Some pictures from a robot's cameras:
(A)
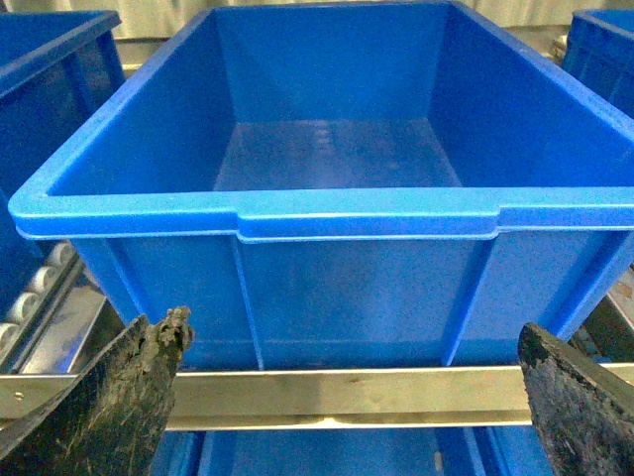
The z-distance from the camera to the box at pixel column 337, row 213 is seventeen centimetres.
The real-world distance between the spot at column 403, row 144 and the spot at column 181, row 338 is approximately fifty-three centimetres.
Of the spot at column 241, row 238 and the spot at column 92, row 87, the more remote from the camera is the spot at column 92, row 87.
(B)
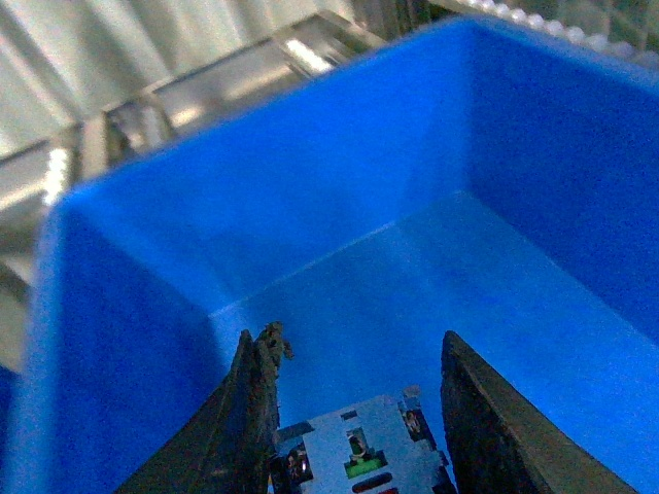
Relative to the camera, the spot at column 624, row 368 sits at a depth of twenty-seven centimetres.
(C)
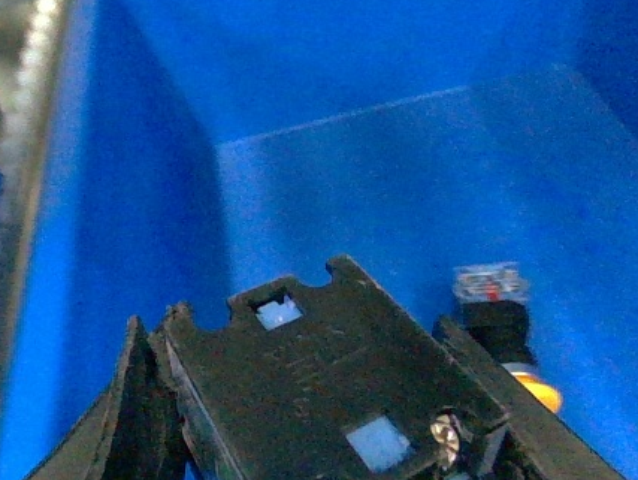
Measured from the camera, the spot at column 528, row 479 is seven centimetres away.
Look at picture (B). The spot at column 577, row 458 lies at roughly six centimetres from the camera.
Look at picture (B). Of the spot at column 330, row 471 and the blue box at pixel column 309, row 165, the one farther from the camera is the blue box at pixel column 309, row 165.
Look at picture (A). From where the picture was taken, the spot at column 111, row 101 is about twenty-eight centimetres away.
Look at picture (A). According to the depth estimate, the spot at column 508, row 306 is twenty-four centimetres from the camera.
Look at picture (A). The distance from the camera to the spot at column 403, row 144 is fifty-eight centimetres.
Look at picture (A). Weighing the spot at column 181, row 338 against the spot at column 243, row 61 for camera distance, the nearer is the spot at column 181, row 338.
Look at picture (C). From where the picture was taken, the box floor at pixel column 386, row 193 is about forty-two centimetres away.
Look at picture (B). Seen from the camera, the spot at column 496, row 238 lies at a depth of thirty-seven centimetres.
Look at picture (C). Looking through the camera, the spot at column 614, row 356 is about thirty-three centimetres away.
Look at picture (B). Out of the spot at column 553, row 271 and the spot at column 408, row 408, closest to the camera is the spot at column 408, row 408.
